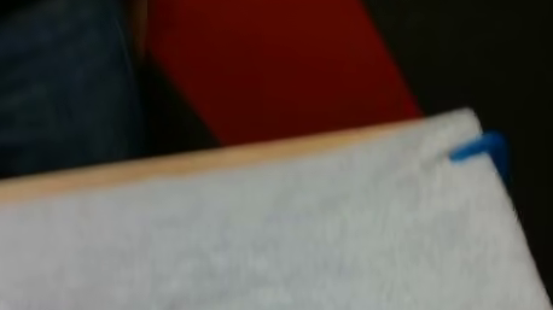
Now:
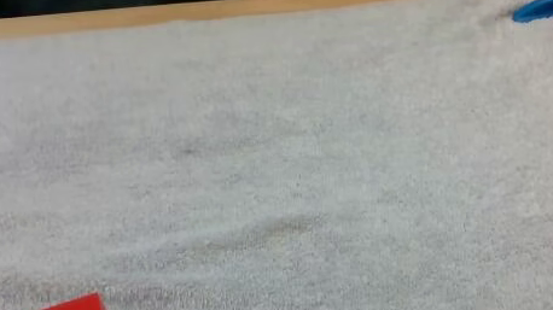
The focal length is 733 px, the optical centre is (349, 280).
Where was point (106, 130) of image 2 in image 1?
[97, 292]
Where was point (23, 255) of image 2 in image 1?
out of view
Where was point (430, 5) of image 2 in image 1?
[377, 152]
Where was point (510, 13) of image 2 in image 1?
[446, 155]
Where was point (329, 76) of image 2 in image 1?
[293, 225]
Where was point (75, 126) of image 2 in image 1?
[68, 290]
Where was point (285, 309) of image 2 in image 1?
out of view
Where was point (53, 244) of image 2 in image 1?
out of view
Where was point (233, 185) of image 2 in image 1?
out of view
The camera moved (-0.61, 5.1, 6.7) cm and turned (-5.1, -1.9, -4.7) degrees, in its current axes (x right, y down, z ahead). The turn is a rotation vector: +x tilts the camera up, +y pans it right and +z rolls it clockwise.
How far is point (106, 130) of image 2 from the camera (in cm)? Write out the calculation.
Match in image 1: (97, 292)
Lens distortion: small
Without the rotation = (97, 292) rotated by (5.1, 1.9, 4.7) degrees = (126, 207)
Shift in y = 207 - 130 = 77 px
Pixels from centre = 207 - 280 = -73 px
Depth = (focal length · move down - pixels from centre · move ahead) / shift = (733 · 5.1 - (-73) · 6.7) / 77 = (3738.3 - (-489.1)) / 77 = 4227.4 / 77 = 54.9 cm
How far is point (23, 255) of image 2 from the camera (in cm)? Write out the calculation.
Match in image 1: out of view, so can't triangulate
Depth by eye ≈ 47.1 cm
